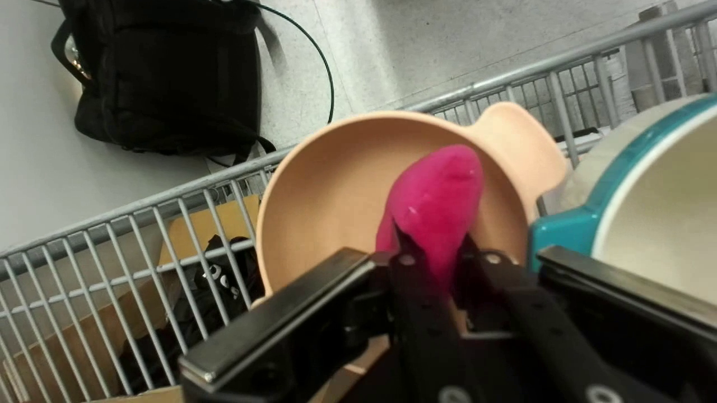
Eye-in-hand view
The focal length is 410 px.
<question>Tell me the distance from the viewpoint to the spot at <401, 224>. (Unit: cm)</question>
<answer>Roughly 14.3 cm.</answer>
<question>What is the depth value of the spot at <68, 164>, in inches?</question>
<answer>Roughly 26.7 in.</answer>
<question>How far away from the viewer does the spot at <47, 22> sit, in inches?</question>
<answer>Roughly 28.2 in.</answer>
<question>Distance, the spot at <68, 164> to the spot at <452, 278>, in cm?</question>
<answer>Roughly 74.3 cm.</answer>
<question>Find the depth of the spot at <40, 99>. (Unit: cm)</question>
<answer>Roughly 66.4 cm.</answer>
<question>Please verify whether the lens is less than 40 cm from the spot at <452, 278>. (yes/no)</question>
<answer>Yes.</answer>
